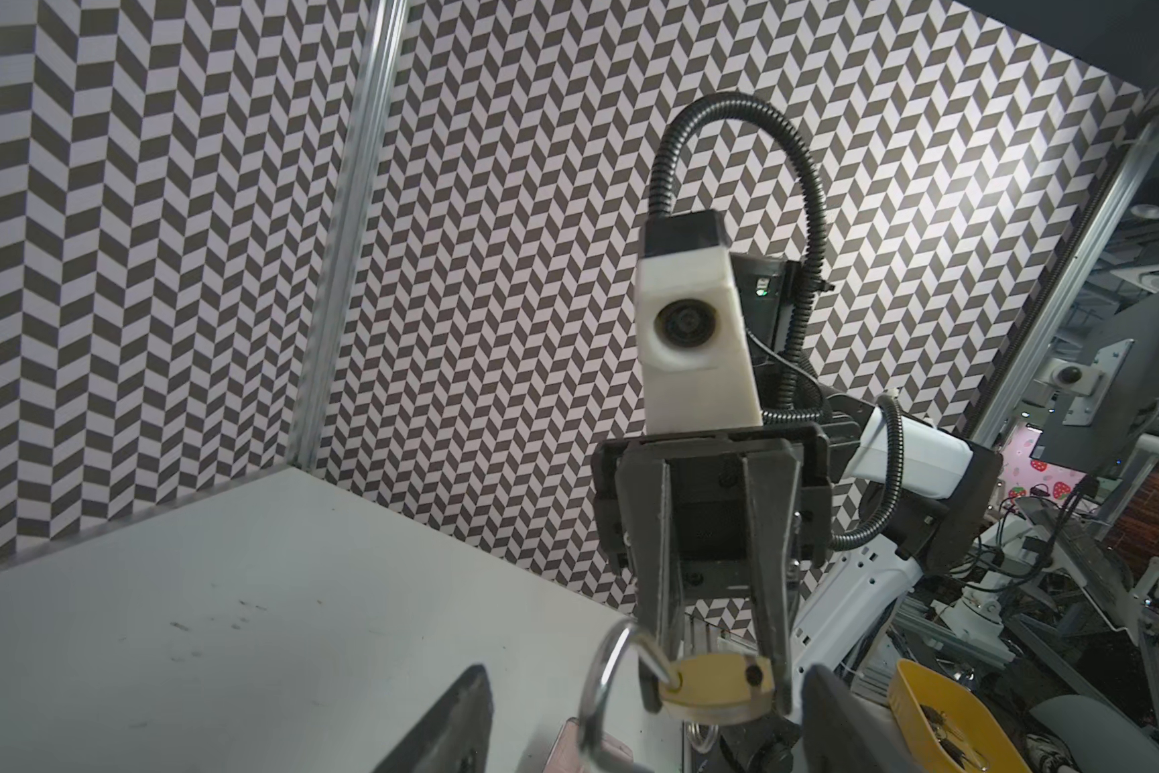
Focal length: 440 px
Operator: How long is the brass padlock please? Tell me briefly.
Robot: Approximately 30 mm.
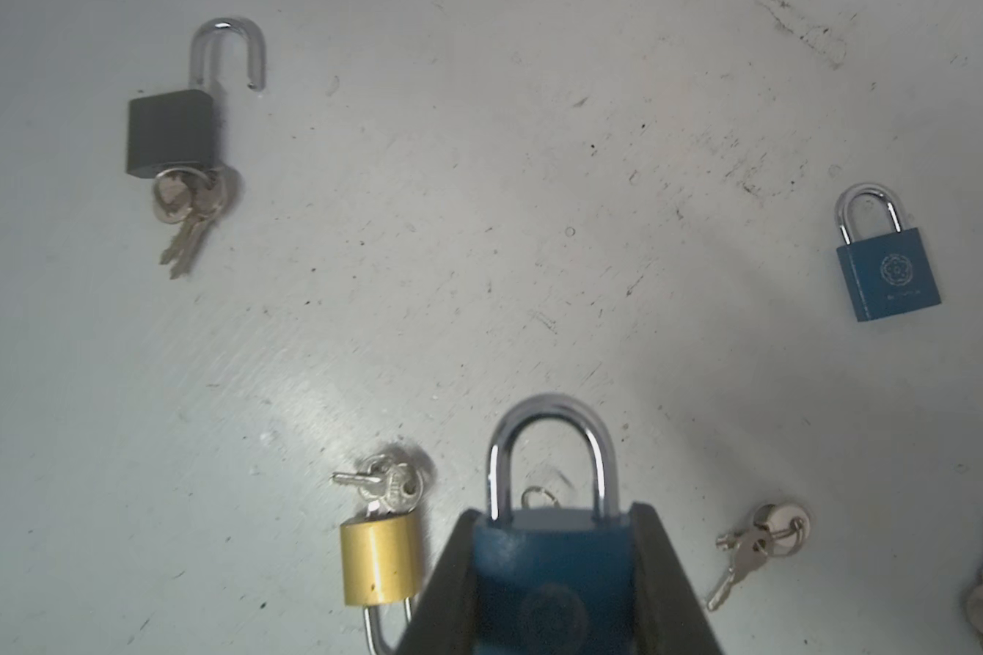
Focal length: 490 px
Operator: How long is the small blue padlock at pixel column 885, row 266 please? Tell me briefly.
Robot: Approximately 43 mm.
